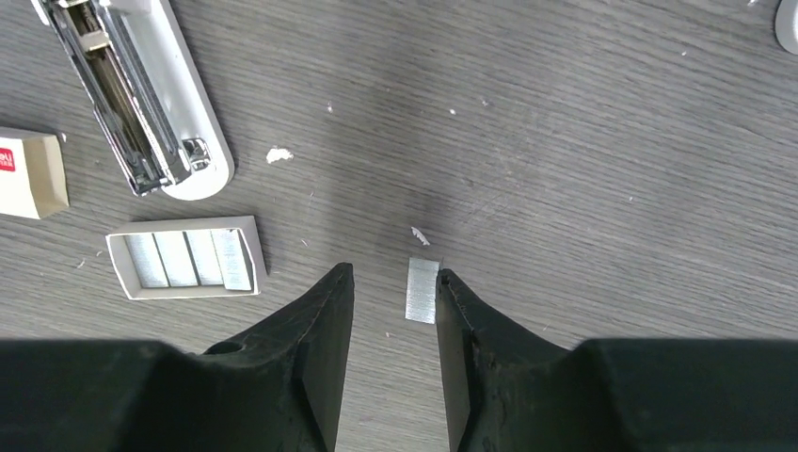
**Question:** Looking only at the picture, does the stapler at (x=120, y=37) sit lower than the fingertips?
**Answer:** no

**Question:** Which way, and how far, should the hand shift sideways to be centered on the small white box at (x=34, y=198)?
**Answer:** 13.3 cm left

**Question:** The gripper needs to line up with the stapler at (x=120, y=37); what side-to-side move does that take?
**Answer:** 7.9 cm left

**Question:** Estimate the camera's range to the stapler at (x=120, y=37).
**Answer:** 11.8 cm

